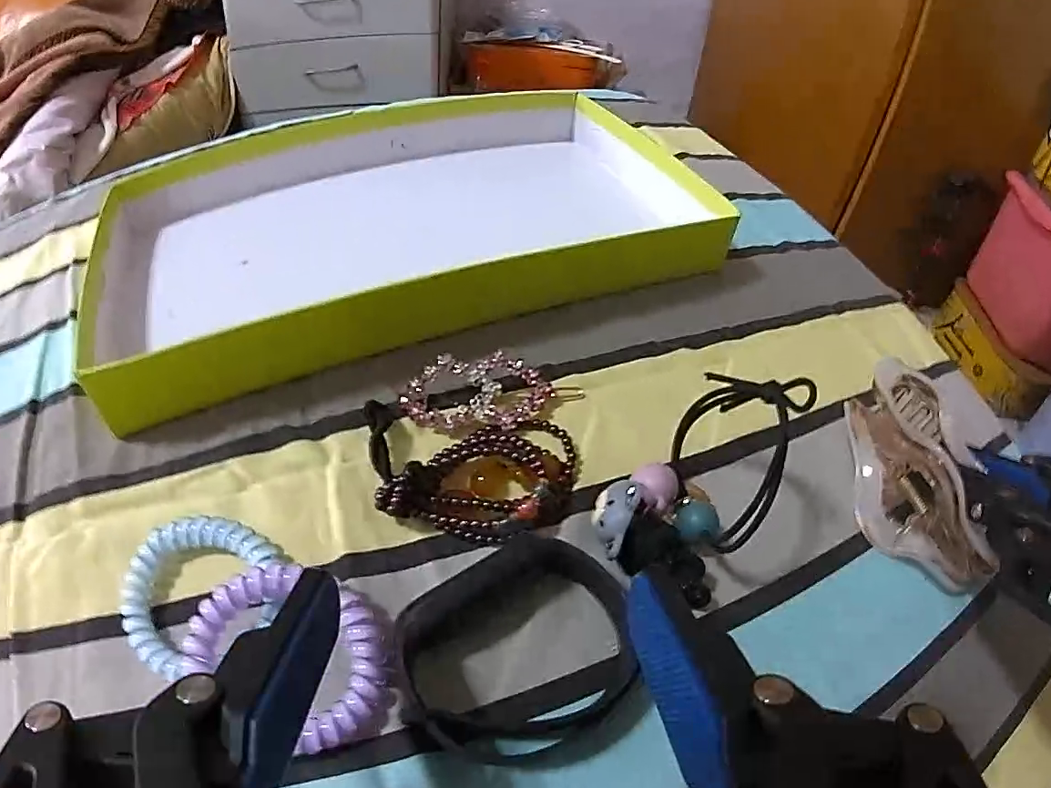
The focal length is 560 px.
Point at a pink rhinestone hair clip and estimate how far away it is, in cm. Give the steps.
Pixel: (486, 374)
Opposite edges: (399, 397), (553, 387)
Apparent span = √((553 - 399)² + (397 - 387)²) = 154 px
True span ≈ 5.1 cm
Depth = focal length × true span / apparent span = 560 × 5.1 / 154 = 18.5 cm
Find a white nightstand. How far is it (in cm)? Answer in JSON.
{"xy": [344, 25], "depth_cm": 74.9}
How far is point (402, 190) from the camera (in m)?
0.269
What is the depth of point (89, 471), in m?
0.164
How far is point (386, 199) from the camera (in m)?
0.263
